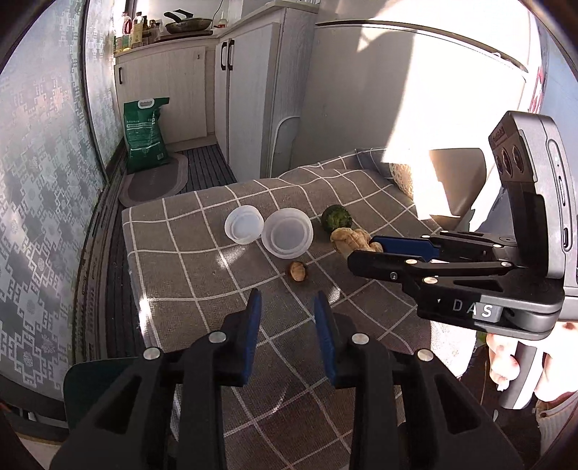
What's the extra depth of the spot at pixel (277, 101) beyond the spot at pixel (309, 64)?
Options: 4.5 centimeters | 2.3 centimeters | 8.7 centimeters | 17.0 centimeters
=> 8.7 centimeters
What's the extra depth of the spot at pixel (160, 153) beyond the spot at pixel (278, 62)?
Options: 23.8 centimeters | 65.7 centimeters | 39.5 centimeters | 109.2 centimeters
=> 65.7 centimeters
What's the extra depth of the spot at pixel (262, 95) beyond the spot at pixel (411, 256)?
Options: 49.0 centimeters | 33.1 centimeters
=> 33.1 centimeters
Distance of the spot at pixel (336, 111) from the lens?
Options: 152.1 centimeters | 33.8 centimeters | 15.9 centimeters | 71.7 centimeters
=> 33.8 centimeters
